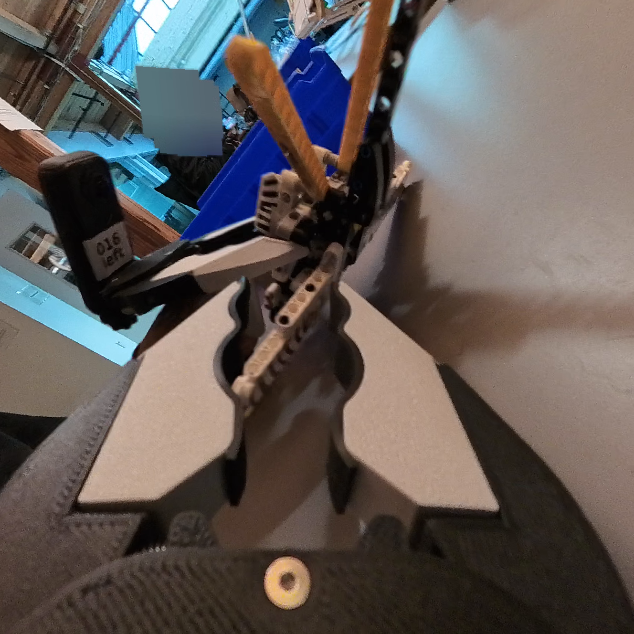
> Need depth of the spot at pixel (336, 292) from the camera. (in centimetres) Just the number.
12.3
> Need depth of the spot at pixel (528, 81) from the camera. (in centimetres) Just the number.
25.7
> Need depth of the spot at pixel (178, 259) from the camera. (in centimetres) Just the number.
26.3
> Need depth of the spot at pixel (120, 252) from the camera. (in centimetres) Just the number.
27.4
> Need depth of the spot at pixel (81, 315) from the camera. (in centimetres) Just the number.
402.5
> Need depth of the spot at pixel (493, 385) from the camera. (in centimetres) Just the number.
15.0
